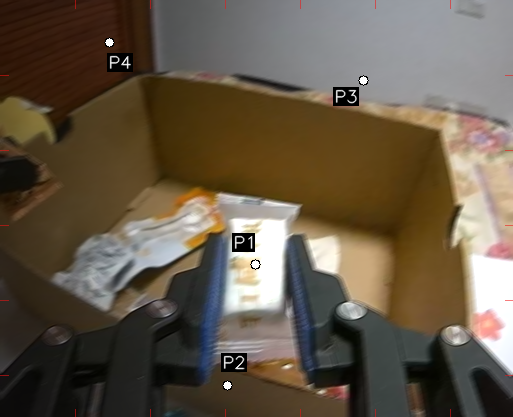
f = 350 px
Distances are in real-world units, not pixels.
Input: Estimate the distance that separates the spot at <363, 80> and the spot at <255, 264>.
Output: My estimate is 2013 millimetres.
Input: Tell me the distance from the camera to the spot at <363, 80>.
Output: Roughly 1864 millimetres from the viewpoint.
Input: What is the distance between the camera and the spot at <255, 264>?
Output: Estimated at 110 millimetres.
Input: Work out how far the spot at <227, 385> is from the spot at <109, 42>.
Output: I get 1177 millimetres.
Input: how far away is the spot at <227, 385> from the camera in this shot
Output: The spot at <227, 385> sits about 129 millimetres away.
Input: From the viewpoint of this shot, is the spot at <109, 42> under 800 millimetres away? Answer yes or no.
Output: No.
